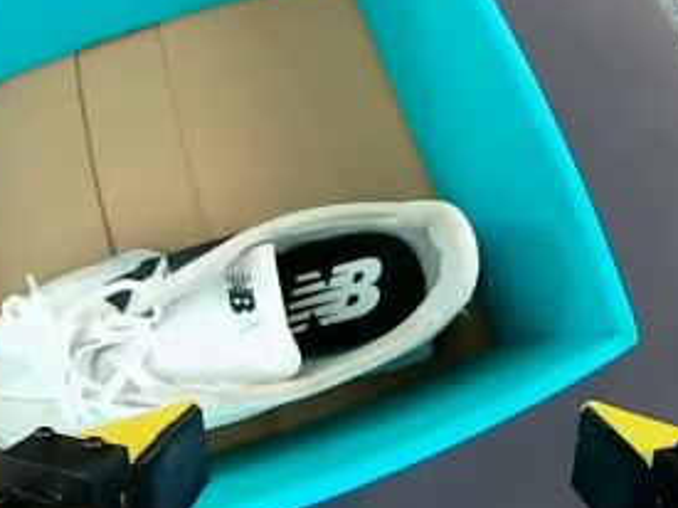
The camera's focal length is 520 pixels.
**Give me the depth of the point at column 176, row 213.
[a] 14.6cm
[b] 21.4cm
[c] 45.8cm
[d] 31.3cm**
d

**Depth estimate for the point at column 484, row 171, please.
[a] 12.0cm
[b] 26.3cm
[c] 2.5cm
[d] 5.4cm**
b

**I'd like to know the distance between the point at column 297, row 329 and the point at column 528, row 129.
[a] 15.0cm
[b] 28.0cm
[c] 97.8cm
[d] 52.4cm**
a

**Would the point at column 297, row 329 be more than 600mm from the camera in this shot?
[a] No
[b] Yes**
a

